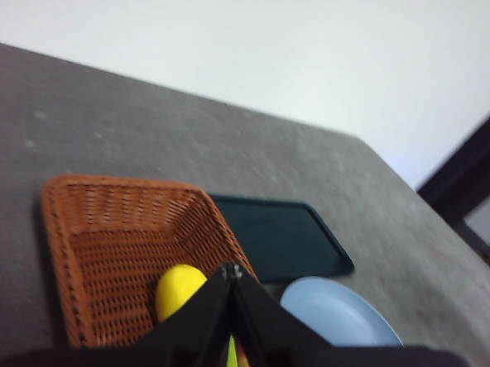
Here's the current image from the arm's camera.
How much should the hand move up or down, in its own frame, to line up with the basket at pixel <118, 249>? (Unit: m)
down: 0.123m

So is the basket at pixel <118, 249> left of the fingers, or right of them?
left

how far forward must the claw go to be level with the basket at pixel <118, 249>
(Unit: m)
0.249m

